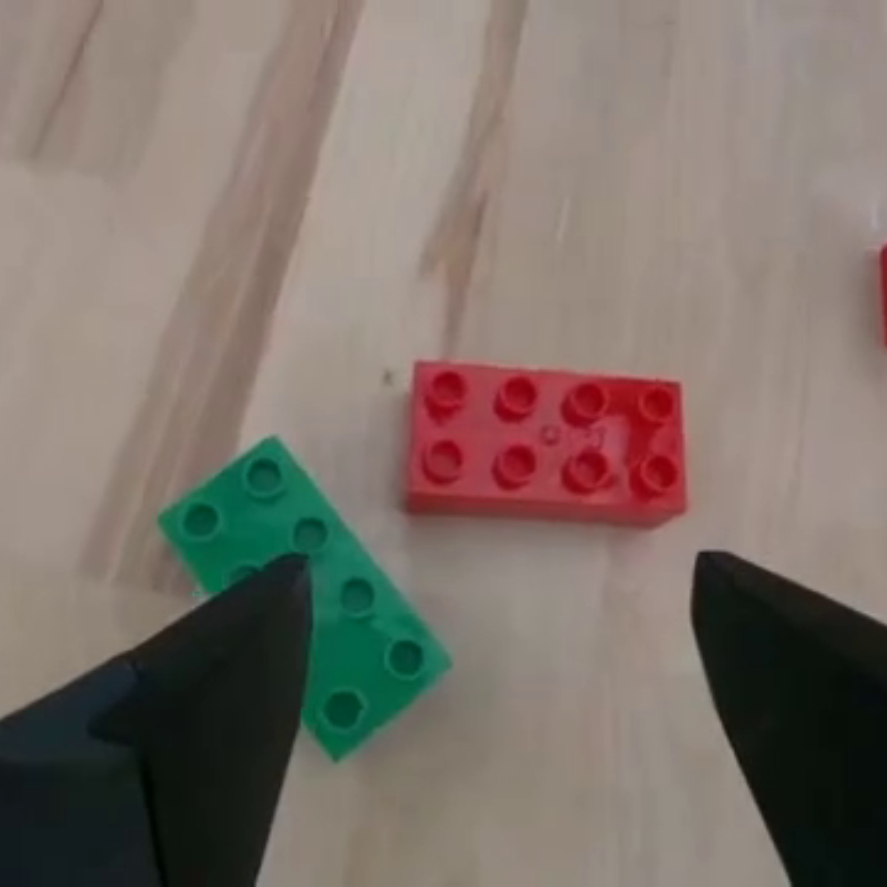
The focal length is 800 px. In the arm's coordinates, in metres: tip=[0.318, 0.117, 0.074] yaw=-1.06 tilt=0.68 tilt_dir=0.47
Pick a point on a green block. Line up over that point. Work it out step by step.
Green block: pixel (257, 516)
Where the gripper would land: (458, 637)
Gap right in the image ~ -0.043 m
Gap up in the image ~ 0.023 m
Image right, in the arm's axes = (cos(yaw), sin(yaw)) = (cos(-1.06), sin(-1.06)) = (0.489, -0.872)
Image up, in the arm's axes = (-sin(yaw), cos(yaw)) = (0.872, 0.489)
Move = gap right * image right + gap up * image up = -0.043 * (0.489, -0.872) + 0.023 * (0.872, 0.489) = (-0.001, 0.049) m
Target = tip + move = (0.318, 0.117) + (-0.001, 0.049) = (0.317, 0.166) m
Length of the move = sqrt((-0.001)**2 + 0.049**2) = 0.049 m
Lined up already (within 0.02 m)? 0.049 >= 0.02, so no
